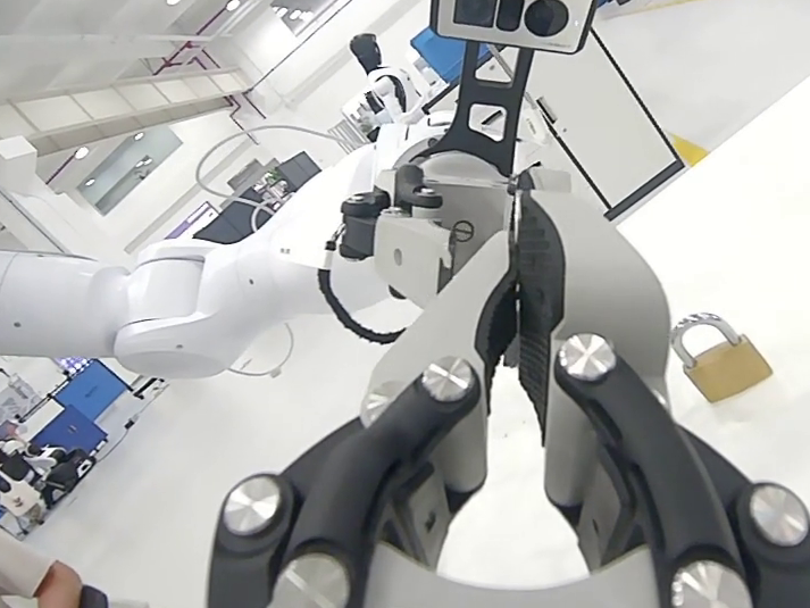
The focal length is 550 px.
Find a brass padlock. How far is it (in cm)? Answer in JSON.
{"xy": [721, 359], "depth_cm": 32.9}
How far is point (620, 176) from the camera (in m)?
2.00
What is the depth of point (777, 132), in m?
0.54
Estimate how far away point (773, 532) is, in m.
0.07
